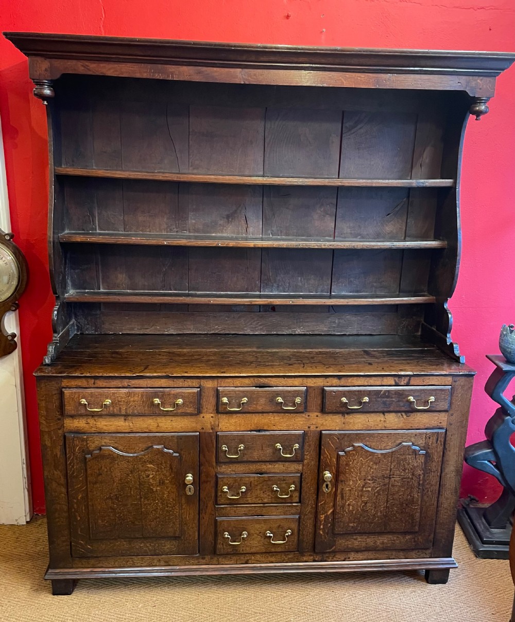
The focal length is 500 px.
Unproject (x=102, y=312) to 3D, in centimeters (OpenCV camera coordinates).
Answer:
(-71, 1, 227)

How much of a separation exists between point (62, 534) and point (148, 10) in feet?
7.11

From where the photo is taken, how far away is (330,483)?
79.6 inches

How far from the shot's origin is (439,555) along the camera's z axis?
2152 millimetres

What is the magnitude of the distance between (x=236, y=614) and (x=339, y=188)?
184cm

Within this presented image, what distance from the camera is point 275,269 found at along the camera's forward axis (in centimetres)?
231

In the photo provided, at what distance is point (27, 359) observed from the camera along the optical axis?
2350 millimetres

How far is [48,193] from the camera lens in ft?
7.10

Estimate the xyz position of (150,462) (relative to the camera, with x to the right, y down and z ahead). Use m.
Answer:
(-0.42, 0.60, 1.96)

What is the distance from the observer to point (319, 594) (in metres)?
2.11

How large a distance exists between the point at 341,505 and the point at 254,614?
0.55m

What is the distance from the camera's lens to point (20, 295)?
224 centimetres

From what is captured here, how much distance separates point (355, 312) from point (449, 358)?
18.8 inches

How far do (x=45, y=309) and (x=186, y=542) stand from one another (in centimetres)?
121

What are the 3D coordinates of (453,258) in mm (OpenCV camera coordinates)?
(833, -222, 2107)

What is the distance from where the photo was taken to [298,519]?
2.06 m

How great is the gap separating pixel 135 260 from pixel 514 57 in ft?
5.57

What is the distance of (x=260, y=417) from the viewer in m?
1.96
